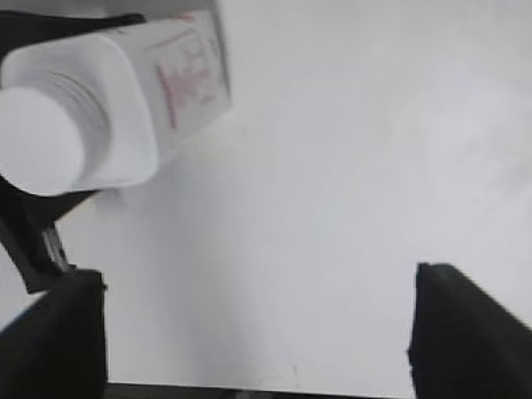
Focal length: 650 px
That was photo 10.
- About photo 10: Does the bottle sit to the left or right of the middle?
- Left.
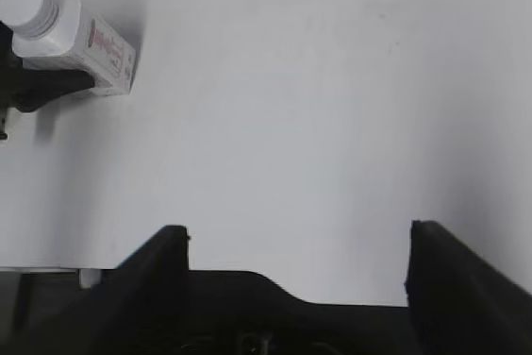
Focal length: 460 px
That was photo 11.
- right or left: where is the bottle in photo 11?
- Left.
